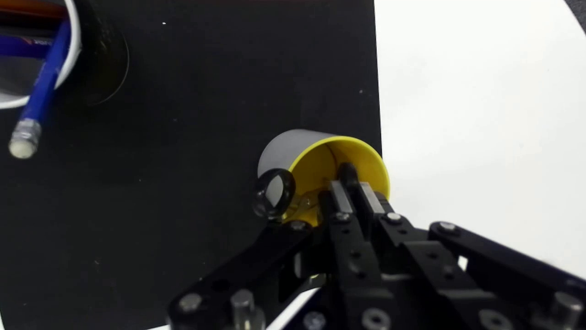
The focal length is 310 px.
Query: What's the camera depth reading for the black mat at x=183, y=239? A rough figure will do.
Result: 30 cm
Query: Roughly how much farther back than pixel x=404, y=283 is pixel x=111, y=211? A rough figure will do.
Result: 19 cm
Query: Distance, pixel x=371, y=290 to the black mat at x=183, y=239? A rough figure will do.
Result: 25 cm
